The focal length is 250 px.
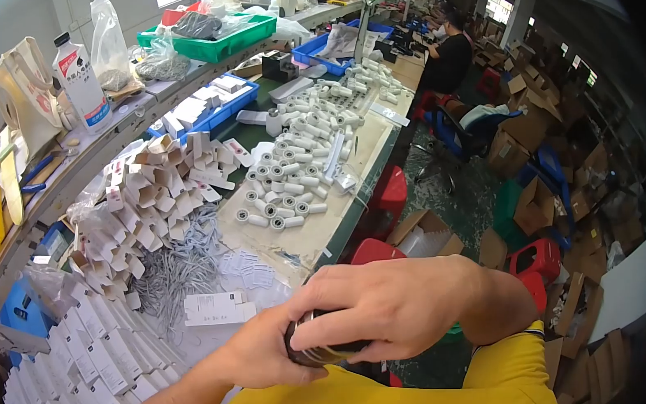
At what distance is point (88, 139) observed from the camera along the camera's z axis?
30.5 cm

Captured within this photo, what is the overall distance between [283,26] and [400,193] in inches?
40.18

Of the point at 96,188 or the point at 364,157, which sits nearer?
the point at 96,188

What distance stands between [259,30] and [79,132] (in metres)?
0.494

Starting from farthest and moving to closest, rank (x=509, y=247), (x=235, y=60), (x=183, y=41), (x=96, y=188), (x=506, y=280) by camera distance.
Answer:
1. (x=509, y=247)
2. (x=96, y=188)
3. (x=235, y=60)
4. (x=183, y=41)
5. (x=506, y=280)

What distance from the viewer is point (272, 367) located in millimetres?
203

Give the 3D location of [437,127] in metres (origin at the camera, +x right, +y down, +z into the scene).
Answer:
(0.875, -0.544, 1.698)

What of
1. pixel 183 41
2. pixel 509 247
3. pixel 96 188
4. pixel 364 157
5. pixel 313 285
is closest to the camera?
pixel 313 285

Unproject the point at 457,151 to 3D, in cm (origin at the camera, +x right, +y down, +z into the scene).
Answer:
(98.7, -35.5, 161.8)

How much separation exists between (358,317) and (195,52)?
0.615 meters

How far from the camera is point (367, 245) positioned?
1117mm

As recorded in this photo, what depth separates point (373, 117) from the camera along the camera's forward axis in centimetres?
122.4

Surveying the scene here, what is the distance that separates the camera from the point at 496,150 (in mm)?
2118

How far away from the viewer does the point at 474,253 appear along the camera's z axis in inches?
65.75

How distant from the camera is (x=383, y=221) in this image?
1702 millimetres

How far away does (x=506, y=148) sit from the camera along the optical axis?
2040 mm

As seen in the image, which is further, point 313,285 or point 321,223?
point 321,223

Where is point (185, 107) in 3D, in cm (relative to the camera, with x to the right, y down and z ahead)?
(-63.1, -44.9, 99.1)

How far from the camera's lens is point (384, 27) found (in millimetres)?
1913

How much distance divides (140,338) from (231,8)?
3.102 feet

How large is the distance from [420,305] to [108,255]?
0.738m

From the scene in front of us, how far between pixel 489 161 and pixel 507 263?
1.018 m

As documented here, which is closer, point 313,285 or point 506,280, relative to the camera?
point 313,285
